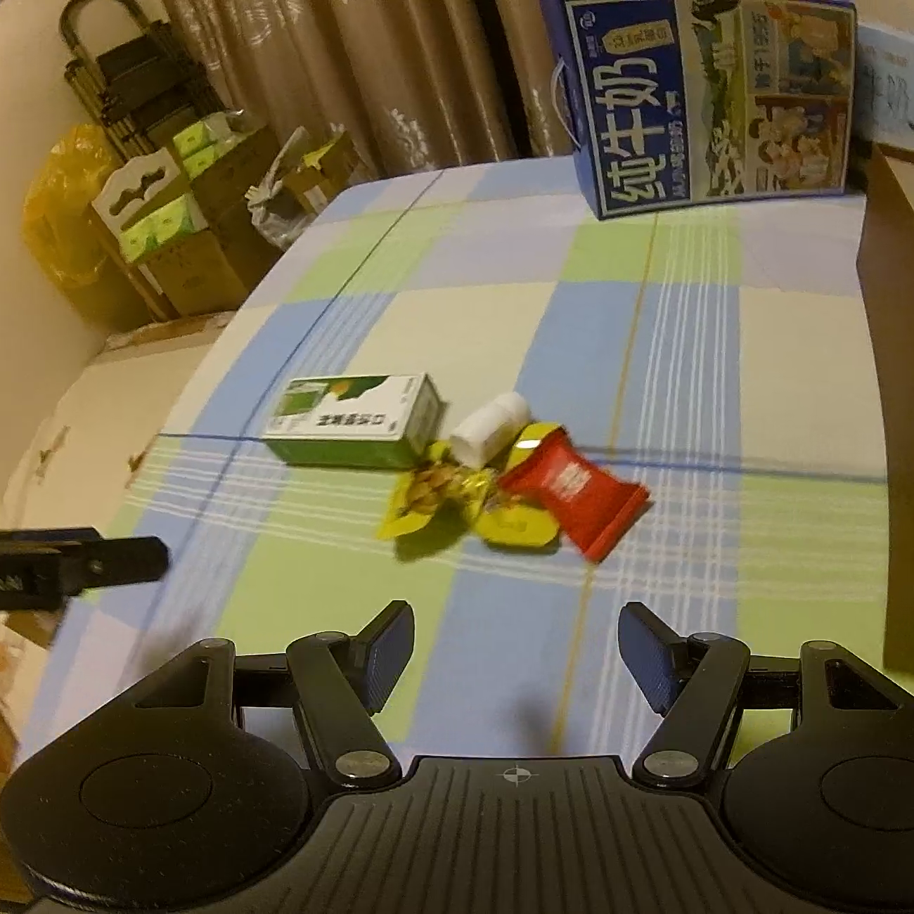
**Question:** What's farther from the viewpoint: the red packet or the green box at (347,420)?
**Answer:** Looks like the green box.

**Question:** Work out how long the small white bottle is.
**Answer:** Looks like 53 mm.

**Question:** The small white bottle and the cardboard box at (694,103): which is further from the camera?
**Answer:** The farther one is the cardboard box.

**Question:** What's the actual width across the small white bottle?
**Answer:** Best guess: 27 mm.

